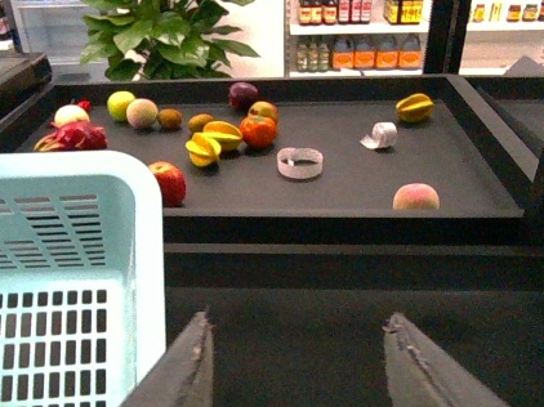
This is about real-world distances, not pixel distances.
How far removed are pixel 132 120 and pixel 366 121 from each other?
604mm

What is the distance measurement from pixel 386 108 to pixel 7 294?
1.13m

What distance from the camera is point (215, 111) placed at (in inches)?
55.50

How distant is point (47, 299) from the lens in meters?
0.47

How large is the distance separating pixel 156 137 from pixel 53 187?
0.96 m

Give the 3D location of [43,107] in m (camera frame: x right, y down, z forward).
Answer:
(-0.637, -0.267, 1.396)

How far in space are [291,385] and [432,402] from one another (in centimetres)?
59.3

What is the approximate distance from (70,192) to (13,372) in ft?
0.68

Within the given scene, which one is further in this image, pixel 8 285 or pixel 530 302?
pixel 530 302

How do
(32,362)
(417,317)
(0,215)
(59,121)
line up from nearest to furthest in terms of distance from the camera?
(0,215) → (32,362) → (417,317) → (59,121)

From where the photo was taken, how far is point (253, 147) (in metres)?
1.21

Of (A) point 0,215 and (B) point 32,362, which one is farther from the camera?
(B) point 32,362

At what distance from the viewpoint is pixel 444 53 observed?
1.72 meters

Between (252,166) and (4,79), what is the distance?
738mm

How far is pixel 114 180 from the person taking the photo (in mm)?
341

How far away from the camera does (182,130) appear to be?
4.295 ft

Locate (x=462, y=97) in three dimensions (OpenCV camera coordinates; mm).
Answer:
(469, -263, 1295)

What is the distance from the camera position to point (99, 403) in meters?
0.45

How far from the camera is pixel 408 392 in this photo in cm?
8.7

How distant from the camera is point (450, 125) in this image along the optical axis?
128.8 cm

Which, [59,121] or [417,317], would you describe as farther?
[59,121]

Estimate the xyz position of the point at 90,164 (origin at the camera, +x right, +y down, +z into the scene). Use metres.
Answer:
(-0.121, -0.026, 0.338)

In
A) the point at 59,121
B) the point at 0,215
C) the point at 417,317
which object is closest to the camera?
the point at 0,215
